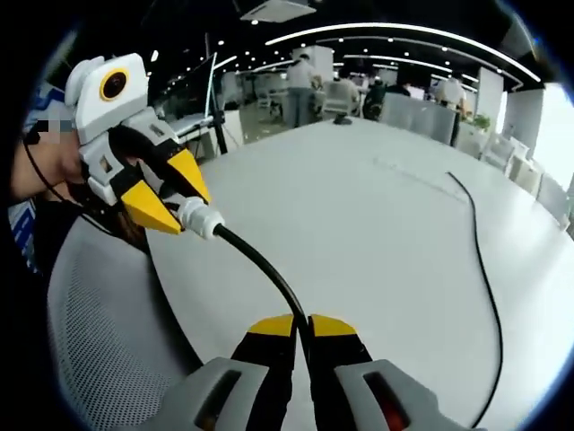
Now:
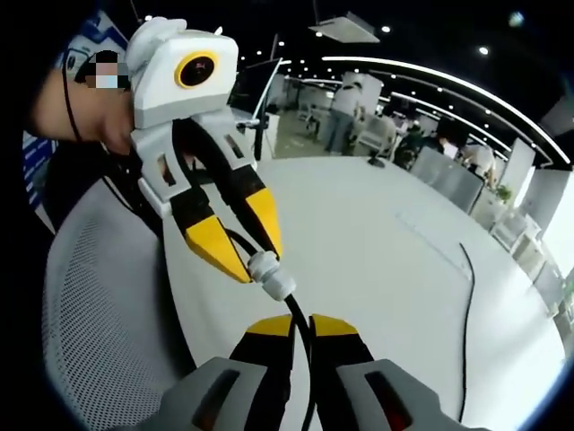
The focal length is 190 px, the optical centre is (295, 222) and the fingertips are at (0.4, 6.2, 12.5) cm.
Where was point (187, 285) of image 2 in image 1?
[178, 286]
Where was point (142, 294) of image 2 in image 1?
[140, 308]
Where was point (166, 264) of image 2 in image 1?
[157, 274]
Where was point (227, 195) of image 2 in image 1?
[154, 165]
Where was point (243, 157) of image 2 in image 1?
[164, 135]
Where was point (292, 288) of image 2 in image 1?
[219, 219]
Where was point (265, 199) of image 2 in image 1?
[185, 158]
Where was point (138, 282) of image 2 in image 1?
[135, 298]
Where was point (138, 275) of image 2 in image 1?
[134, 290]
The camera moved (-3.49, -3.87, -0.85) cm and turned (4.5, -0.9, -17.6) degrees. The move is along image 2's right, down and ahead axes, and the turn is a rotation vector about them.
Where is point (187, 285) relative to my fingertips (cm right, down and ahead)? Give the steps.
Same point in image 1: (178, 286)
Lens distortion: too large to triangulate
Depth by eye ≈ 24.1 cm
Right of the camera ≈ -16.2 cm
Down from the camera ≈ 9.5 cm
From the fingertips = (right, down, depth) − fingertips = (-16.2, 9.5, 24.1) − (0.4, 6.2, 12.5) = (-16.6, 3.3, 11.6) cm
Between the fingers? no
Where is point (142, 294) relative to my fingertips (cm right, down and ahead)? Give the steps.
Same point in image 1: (140, 308)
Lens distortion: too large to triangulate
Depth by eye ≈ 19.3 cm
Right of the camera ≈ -22.3 cm
Down from the camera ≈ 10.4 cm
From the fingertips = (right, down, depth) − fingertips = (-22.3, 10.4, 19.3) − (0.4, 6.2, 12.5) = (-22.7, 4.2, 6.8) cm
Between the fingers? no
